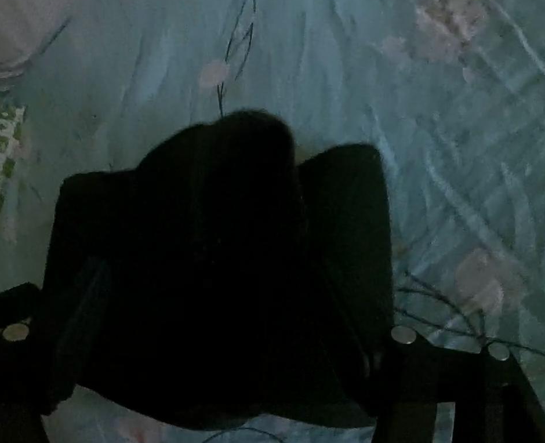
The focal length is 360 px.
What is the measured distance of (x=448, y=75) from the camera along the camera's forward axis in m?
0.157

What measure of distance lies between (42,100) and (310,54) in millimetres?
440

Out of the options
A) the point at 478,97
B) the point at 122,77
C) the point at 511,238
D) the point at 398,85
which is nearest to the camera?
the point at 511,238

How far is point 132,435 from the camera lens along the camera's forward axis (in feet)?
0.691

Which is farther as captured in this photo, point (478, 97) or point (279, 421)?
point (279, 421)

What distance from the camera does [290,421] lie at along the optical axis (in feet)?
0.563

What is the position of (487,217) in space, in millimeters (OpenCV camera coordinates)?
(94, 2, 135)

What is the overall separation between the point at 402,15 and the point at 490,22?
0.055m

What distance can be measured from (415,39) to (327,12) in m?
0.065

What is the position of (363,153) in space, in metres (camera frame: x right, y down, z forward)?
(0.040, -0.028, 0.152)

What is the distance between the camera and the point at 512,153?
0.132 m

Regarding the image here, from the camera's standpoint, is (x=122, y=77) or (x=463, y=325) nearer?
(x=463, y=325)

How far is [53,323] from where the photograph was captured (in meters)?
0.072

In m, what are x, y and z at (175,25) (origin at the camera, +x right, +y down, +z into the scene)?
(-0.082, -0.175, 0.277)

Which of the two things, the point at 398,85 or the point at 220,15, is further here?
the point at 220,15

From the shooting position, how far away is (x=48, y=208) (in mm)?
367

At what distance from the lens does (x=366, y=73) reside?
18.4cm

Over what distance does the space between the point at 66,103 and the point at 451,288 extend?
0.454 metres

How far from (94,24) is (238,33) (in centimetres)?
25.1

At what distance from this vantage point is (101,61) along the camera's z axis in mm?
346

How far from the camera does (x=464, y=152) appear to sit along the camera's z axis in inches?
5.80

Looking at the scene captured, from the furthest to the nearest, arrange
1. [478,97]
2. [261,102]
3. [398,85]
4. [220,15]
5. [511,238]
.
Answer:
[220,15], [261,102], [398,85], [478,97], [511,238]

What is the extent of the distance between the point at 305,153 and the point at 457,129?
0.085 metres
